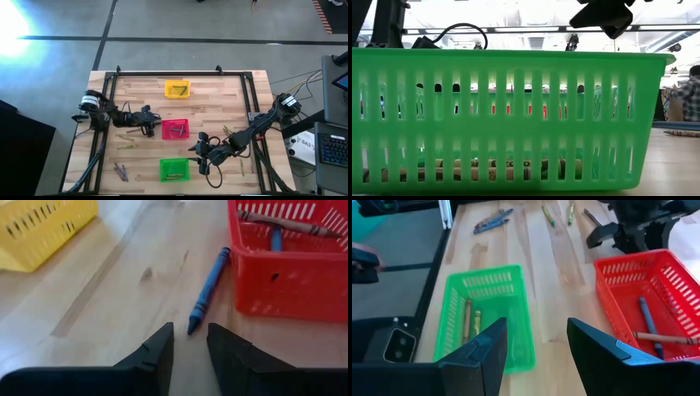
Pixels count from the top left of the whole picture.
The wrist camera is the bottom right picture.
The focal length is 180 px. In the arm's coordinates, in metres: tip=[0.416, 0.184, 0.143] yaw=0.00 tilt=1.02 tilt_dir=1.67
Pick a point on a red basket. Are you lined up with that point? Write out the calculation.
Red basket: pixel (648, 320)
Going straight down, the gripper lands at: (550, 380)
Error right in the picture ≈ 0.144 m
Error up in the picture ≈ 0.073 m
Picture right, in the arm's axes = (cos(yaw), sin(yaw)) = (cos(0.00), sin(0.00)) = (1.000, 0.000)
Picture up, in the arm's axes = (-sin(yaw), cos(yaw)) = (0.000, 1.000)
Move = error right × picture right + error up × picture up = 0.144 × (1.000, 0.000) + 0.073 × (0.000, 1.000) = (0.144, 0.073) m
Target = tip + move = (0.416, 0.184) + (0.144, 0.073) = (0.560, 0.257) m
Length of the move = √(0.144² + 0.073²) = 0.161 m
Lined up (within 0.02 m)? 0.161 ≥ 0.02, so no
